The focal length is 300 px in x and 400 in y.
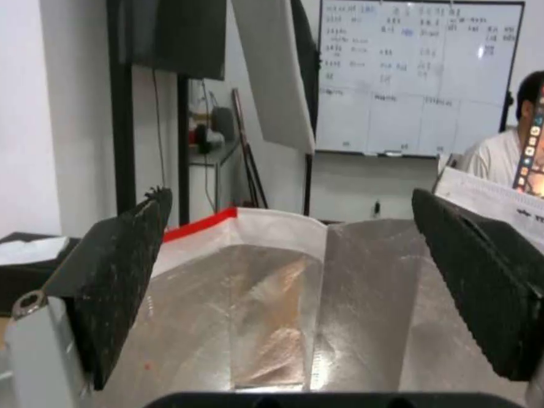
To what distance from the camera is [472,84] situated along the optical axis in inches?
96.31

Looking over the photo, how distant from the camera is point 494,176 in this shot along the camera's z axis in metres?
1.545

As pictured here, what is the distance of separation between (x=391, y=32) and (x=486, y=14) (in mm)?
732

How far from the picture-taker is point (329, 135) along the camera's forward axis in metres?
2.604

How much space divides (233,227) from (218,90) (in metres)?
2.601

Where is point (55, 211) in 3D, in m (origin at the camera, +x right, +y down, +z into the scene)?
(-0.518, 0.014, 0.712)

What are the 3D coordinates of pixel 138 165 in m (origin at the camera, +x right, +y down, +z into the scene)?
(-0.470, -0.103, 1.048)

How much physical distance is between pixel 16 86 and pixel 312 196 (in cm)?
246.5

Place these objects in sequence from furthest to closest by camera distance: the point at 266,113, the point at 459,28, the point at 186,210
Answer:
1. the point at 459,28
2. the point at 266,113
3. the point at 186,210

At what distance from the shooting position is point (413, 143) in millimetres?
2568

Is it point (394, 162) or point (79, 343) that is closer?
point (79, 343)

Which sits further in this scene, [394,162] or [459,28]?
[394,162]

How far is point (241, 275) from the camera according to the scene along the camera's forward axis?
0.315 m

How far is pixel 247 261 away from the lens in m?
0.310

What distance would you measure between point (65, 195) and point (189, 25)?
1.803 ft

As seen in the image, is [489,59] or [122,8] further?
[489,59]

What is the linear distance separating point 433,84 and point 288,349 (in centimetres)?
264.1

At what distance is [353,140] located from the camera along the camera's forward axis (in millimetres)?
2589

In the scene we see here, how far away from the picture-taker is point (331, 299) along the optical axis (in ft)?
1.058

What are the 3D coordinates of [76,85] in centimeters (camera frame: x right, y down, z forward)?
(-48.5, -22.2, 73.7)

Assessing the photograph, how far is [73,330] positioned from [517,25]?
3189 mm

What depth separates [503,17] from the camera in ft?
7.585

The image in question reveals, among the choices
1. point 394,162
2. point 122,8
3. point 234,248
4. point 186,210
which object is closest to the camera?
point 234,248
